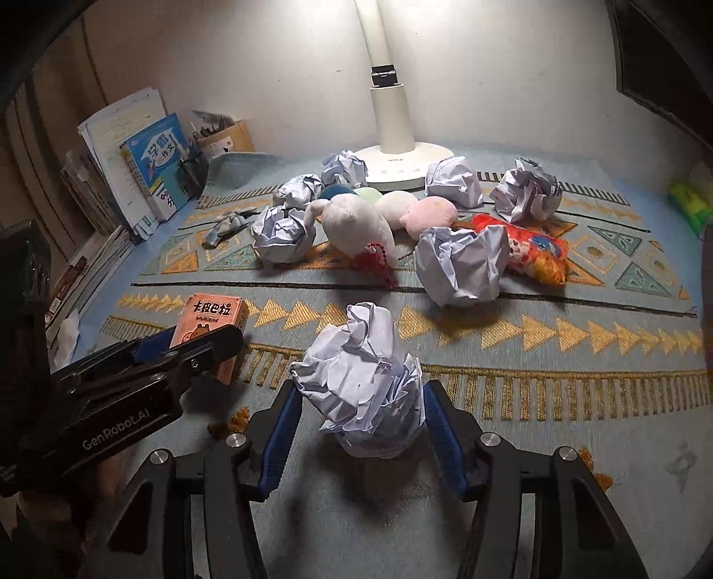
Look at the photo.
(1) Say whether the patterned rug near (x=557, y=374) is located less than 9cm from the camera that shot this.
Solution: No.
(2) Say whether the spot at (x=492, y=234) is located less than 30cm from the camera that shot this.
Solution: Yes.
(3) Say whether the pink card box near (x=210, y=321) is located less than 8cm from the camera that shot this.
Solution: No.
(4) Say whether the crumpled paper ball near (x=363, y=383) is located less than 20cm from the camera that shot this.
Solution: Yes.
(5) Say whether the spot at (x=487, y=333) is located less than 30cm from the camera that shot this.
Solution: Yes.
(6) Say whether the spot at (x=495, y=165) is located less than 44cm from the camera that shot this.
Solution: Yes.
